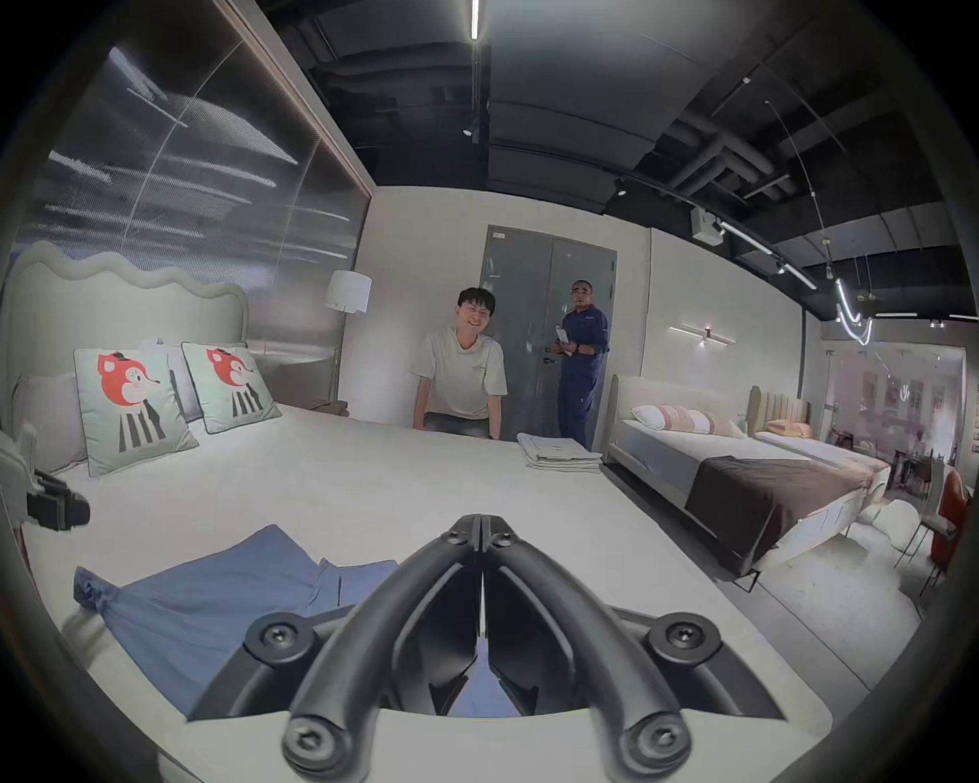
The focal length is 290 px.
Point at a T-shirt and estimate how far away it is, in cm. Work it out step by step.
Position in the image: (467, 376)
Edges: (412, 363), (505, 381)
Size in pixels = sqrt((505 - 412)^2 + (381 - 363)^2) = 95 px
Physical size ≈ 49.5 cm
Distance from the camera = focal length * physical size / size in pixels = 290 * 49.5 / 95 = 151.1 cm
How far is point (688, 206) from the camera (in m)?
2.741
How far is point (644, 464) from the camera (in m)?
2.084
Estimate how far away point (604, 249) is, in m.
2.781
